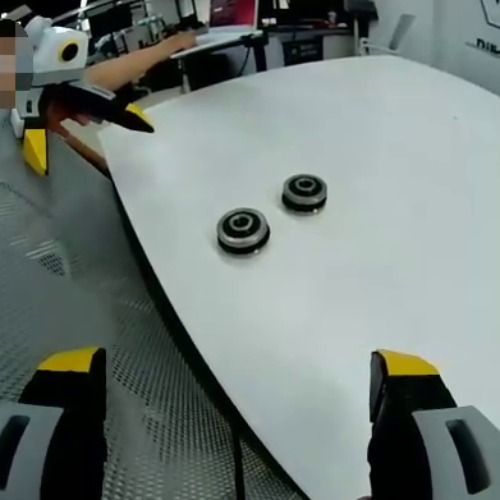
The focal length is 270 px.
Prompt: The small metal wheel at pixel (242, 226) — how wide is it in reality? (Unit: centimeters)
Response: I'd put it at 4 cm.

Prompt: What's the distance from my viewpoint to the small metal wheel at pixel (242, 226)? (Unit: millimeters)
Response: Roughly 219 mm from the viewpoint.

